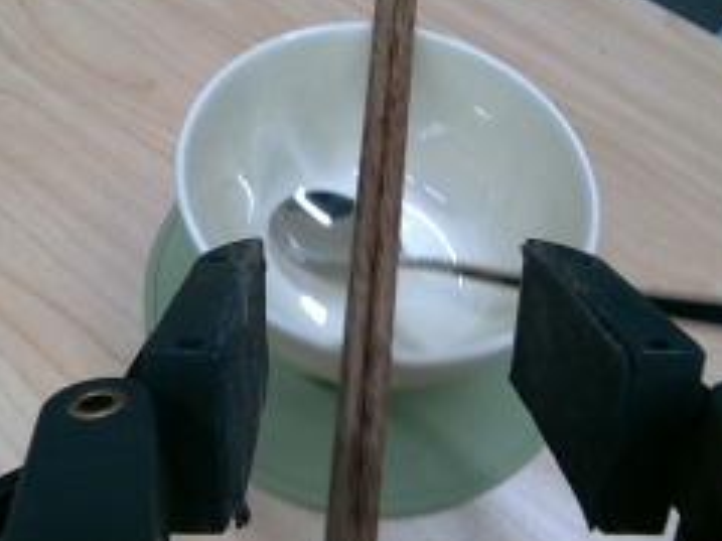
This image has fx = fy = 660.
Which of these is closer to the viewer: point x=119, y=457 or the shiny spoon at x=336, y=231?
Going with point x=119, y=457.

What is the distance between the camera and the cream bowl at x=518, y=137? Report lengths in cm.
Depth: 21.8 cm.

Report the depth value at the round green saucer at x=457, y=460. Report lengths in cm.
That's 21.4 cm.

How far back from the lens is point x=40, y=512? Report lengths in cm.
I'd say 5.4 cm.

